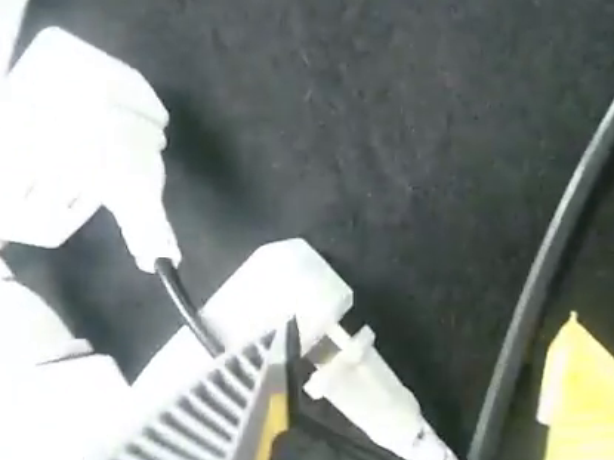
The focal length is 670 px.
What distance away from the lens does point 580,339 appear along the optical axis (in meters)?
0.118

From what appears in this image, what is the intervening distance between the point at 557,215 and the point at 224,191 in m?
0.077

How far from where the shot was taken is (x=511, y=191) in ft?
0.485

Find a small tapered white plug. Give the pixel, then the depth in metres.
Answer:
[375,406], 0.137 metres

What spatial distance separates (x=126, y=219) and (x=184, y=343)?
2.9cm

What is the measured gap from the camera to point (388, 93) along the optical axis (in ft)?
0.517

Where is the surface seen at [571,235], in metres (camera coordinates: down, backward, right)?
(0.001, -0.143, 0.057)

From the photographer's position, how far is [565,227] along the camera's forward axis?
144mm

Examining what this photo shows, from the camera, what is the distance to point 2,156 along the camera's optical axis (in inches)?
5.89

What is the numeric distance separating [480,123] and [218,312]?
0.072 m

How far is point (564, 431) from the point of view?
0.097 metres

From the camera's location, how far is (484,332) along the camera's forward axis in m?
0.145

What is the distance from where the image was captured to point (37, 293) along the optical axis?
174mm

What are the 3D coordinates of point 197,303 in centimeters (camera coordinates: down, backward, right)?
(1.8, -16.3, -2.6)

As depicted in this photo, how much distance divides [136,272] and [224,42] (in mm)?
62
